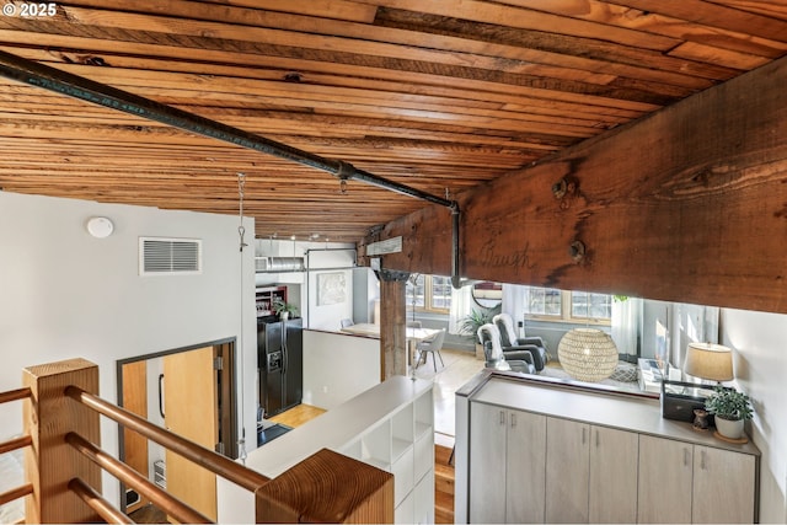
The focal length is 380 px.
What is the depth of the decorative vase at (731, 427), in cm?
269.3
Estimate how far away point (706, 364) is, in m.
2.861
